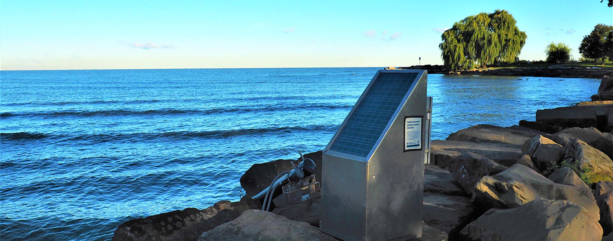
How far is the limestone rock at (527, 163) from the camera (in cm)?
593.4
